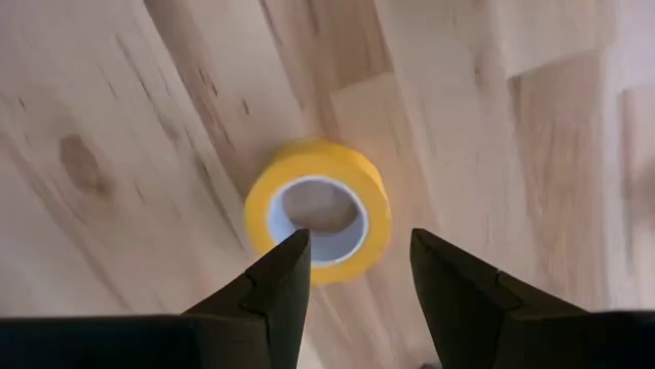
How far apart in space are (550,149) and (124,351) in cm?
17.1

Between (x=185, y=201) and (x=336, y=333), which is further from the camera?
(x=336, y=333)

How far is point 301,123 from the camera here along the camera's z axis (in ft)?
0.48

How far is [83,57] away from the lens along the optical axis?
0.14 metres

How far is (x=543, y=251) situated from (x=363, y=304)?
97mm

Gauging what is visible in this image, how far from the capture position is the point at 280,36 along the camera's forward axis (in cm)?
13.6

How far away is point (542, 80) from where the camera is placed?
14.0cm

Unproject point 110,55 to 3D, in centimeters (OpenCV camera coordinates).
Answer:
(-9.4, -5.5, 13.9)

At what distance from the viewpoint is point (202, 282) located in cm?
17.7

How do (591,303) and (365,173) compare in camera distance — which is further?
(591,303)

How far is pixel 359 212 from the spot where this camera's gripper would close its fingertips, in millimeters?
38

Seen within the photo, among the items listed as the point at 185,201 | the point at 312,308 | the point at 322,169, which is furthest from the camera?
the point at 312,308

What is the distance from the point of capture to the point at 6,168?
0.514ft

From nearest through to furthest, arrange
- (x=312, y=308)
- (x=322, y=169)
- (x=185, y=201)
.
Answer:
(x=322, y=169), (x=185, y=201), (x=312, y=308)

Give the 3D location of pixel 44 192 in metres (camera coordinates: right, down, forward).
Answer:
(-0.141, 0.003, 0.161)

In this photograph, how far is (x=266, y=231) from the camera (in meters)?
0.14

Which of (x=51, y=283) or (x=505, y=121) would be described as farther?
(x=51, y=283)

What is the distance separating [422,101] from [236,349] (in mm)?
126

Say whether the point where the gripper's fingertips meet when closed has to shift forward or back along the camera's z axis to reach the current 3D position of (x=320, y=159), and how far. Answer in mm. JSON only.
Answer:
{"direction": "forward", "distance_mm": 19}

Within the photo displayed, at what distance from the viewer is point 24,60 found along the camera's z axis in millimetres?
140

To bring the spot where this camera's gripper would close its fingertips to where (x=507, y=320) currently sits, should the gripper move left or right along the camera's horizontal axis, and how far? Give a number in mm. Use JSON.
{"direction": "right", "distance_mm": 20}

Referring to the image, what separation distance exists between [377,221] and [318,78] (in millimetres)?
65

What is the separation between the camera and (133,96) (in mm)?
145

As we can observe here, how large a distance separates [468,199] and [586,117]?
61mm

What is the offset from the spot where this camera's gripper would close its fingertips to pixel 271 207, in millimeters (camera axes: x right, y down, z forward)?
(-36, -9, 28)

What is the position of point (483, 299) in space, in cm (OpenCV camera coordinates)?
(2.9, 2.2, 6.4)

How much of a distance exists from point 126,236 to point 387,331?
149 millimetres
